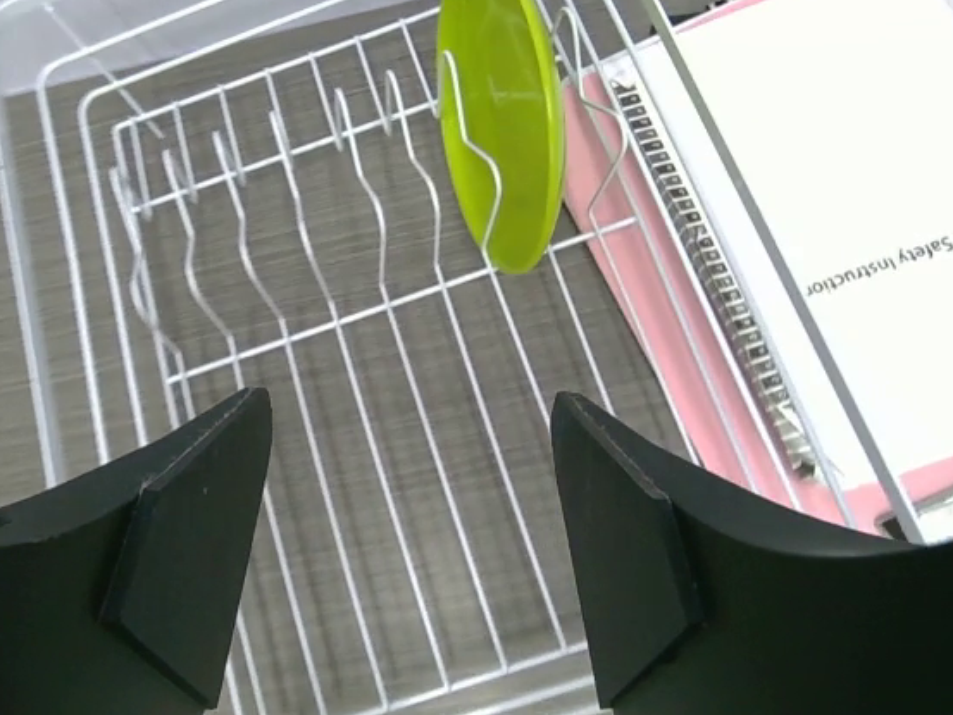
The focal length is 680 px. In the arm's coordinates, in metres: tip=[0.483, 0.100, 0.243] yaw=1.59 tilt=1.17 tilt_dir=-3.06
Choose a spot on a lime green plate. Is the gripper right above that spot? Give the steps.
Lime green plate: at (492, 28)
Spot straight below the gripper: (481, 481)
Offset right in the image ≈ 0.018 m
Offset up in the image ≈ 0.193 m
Image right, in the arm's axes = (cos(yaw), sin(yaw)) = (cos(1.59), sin(1.59)) = (-0.019, 1.000)
Image up, in the arm's axes = (-sin(yaw), cos(yaw)) = (-1.000, -0.019)
Move = offset right · image right + offset up · image up = 0.018 · (-0.019, 1.000) + 0.193 · (-1.000, -0.019) = (-0.193, 0.014) m
Goal = tip + move = (0.483, 0.100) + (-0.193, 0.014) = (0.290, 0.114) m
Length of the move = √((-0.193)² + 0.014²) = 0.194 m
Lined up (within 0.02 m)? 0.194 ≥ 0.02, so no
